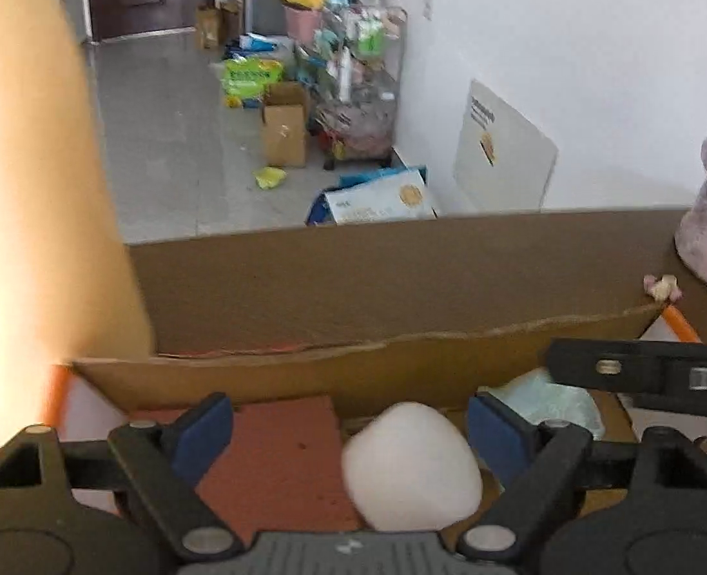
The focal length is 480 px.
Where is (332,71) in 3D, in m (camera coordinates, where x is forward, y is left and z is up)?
(1.761, 0.081, 0.848)

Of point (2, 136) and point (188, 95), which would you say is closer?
point (2, 136)

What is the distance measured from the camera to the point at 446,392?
0.807 ft

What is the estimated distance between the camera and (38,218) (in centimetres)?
15.6

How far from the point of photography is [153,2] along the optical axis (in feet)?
11.150

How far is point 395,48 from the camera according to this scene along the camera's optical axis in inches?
65.24

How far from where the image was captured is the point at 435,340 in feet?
0.710

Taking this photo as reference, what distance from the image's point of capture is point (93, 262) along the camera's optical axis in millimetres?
196

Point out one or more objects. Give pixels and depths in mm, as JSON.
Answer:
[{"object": "cardboard box", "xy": [418, 359], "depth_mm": 222}, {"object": "white soft ball", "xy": [412, 476], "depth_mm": 189}]

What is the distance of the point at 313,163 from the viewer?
6.435ft

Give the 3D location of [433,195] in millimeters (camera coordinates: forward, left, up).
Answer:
(1564, -264, 303)

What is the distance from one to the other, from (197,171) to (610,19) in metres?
1.664

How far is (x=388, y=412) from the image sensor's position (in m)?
0.207

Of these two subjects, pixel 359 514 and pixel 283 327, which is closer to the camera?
pixel 359 514

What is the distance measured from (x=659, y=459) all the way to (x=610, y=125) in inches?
35.10

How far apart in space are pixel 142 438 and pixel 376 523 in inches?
5.07

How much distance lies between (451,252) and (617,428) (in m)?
0.184

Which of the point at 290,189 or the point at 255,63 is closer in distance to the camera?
the point at 290,189
